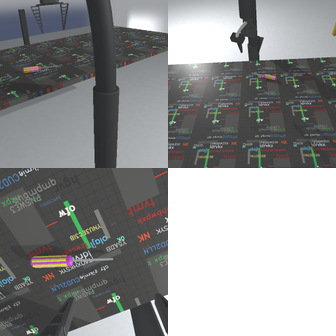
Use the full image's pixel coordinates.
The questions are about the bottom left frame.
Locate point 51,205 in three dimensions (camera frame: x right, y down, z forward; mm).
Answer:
(-55, -83, 314)

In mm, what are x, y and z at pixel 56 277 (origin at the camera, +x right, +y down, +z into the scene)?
(-55, 54, 366)

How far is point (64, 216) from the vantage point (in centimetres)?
31.7

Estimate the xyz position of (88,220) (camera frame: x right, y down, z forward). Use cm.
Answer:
(1.2, -6.0, 31.3)

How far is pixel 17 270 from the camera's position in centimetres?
37.0

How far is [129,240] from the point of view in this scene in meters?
0.32

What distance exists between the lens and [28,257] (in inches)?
14.03

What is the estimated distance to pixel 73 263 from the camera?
349 millimetres

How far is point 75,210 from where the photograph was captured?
0.31 m

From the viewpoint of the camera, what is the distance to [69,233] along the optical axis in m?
0.33

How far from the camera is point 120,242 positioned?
0.32 metres

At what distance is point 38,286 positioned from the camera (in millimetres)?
379
